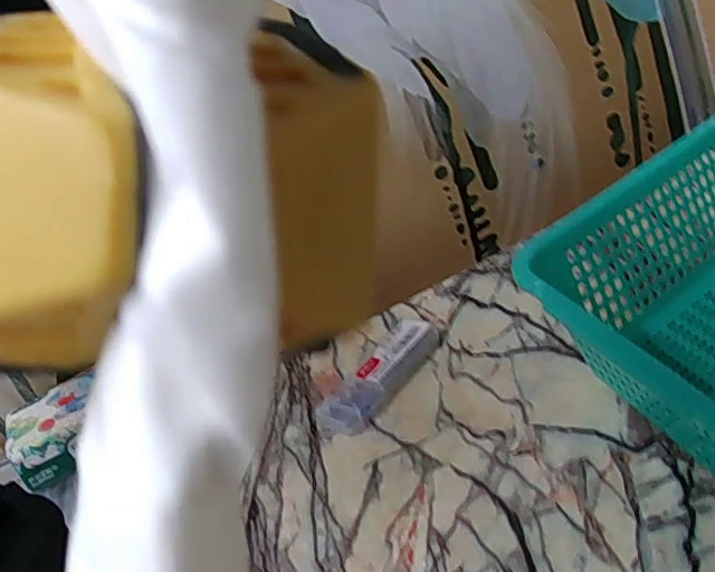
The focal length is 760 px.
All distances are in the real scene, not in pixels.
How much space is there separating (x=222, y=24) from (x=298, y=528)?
497 millimetres

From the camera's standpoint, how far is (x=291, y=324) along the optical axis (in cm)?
8.5

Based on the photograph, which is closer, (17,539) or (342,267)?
(342,267)

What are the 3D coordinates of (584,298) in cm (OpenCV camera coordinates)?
(16.8, 0.8, 52.9)

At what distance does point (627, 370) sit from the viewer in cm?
38.8

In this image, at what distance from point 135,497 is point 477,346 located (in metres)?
0.564

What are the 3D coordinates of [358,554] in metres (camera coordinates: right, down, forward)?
(0.005, 0.177, 0.481)

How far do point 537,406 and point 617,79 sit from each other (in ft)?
1.340

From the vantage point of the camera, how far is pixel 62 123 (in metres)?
0.065

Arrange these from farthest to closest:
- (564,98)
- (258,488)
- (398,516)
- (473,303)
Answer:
(564,98) → (473,303) → (258,488) → (398,516)

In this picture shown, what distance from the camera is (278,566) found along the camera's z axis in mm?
494

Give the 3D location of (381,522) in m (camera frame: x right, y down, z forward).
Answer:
(0.021, 0.160, 0.498)

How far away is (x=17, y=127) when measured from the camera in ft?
0.219

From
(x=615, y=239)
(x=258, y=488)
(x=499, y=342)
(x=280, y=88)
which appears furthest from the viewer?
(x=499, y=342)

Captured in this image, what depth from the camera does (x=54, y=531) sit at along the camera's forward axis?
0.433 m

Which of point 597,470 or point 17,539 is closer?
point 17,539

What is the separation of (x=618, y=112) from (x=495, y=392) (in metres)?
0.388

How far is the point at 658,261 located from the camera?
0.548m

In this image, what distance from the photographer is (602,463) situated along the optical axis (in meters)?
0.467

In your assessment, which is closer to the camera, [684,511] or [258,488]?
[684,511]

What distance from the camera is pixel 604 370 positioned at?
19.36 inches

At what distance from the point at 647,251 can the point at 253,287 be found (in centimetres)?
53.3

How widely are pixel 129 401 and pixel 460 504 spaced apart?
0.451m
